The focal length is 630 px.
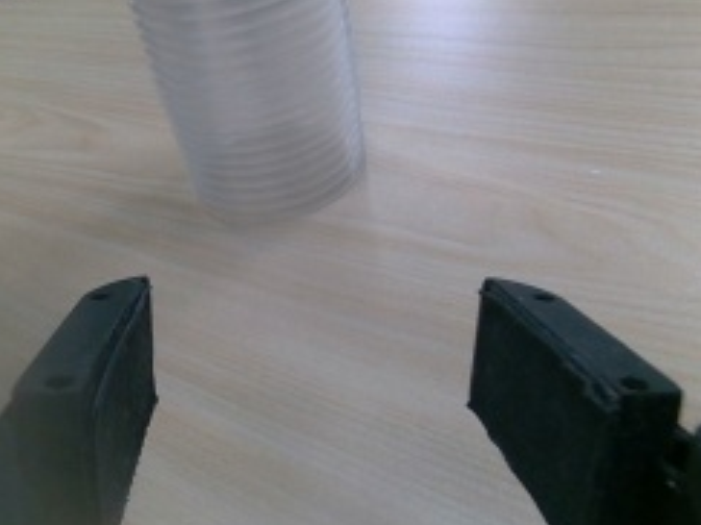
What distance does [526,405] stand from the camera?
91 mm

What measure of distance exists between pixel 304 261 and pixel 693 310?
110 millimetres

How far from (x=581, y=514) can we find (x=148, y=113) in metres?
0.280

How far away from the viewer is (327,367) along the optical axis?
17.6 centimetres

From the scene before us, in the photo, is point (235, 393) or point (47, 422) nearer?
point (47, 422)

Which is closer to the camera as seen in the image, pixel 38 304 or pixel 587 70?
pixel 38 304

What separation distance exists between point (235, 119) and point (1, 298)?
10.9 centimetres

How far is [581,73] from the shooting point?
10.81 inches

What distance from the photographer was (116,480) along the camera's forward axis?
0.250 ft

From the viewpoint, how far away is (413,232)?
21.4 centimetres

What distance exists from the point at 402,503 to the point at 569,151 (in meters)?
0.147

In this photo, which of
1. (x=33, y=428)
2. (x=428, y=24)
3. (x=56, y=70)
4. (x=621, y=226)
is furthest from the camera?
(x=56, y=70)

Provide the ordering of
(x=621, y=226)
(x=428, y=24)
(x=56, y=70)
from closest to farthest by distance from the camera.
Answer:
(x=621, y=226) → (x=428, y=24) → (x=56, y=70)

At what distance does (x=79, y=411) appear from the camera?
0.214 feet

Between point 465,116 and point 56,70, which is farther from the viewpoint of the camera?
point 56,70

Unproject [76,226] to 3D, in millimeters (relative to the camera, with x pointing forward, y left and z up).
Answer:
(241, 111, 15)

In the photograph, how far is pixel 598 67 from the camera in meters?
0.277

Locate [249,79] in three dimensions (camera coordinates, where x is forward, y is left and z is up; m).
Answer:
(0.192, 0.031, 0.056)

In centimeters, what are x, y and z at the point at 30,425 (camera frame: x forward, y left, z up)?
(6.4, 3.5, -1.8)

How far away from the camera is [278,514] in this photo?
0.473 feet

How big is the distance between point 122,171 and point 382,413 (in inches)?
6.70

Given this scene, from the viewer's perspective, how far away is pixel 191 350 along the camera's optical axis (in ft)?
0.609

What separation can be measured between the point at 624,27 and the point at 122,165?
23.1cm
